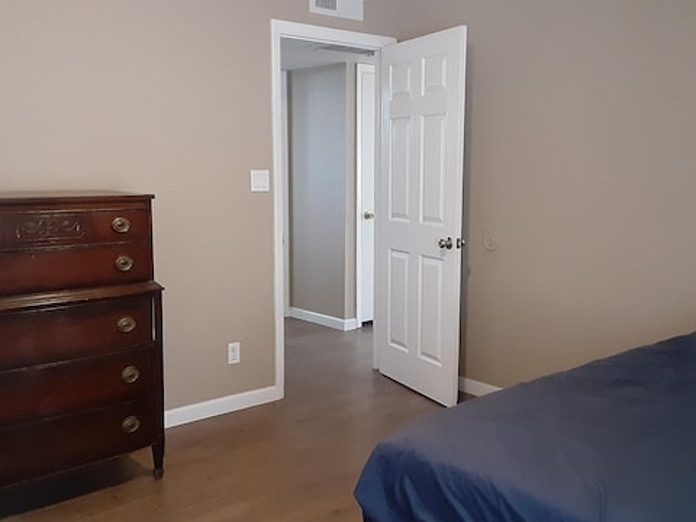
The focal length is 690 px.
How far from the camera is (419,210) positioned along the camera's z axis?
4.01 meters

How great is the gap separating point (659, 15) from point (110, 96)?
99.7 inches

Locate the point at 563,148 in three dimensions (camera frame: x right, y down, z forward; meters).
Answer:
(1.10, -0.57, 3.51)

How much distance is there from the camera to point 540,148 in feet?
11.9

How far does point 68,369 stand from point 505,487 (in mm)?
1813

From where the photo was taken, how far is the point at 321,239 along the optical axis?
19.4ft

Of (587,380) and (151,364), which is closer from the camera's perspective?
(587,380)

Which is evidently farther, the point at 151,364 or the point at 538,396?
the point at 151,364

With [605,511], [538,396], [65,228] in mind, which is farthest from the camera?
[65,228]

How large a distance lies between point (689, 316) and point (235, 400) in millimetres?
2342

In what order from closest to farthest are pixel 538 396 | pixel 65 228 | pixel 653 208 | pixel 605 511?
pixel 605 511
pixel 538 396
pixel 65 228
pixel 653 208

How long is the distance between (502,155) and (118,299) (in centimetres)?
220

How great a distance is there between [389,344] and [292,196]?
227 cm

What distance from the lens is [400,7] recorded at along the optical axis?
4.30m

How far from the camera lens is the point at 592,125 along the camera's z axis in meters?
3.38

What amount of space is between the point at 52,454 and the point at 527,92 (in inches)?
112

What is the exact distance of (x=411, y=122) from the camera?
13.1 feet

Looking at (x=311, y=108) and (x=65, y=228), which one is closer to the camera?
(x=65, y=228)

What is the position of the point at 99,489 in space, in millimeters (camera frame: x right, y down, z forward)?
(-1060, 973, 2905)

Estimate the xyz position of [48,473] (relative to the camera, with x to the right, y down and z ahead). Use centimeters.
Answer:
(-116, 83, 265)

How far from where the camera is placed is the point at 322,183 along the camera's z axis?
586 centimetres

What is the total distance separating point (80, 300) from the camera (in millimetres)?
2664

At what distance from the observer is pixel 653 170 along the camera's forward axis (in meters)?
3.16
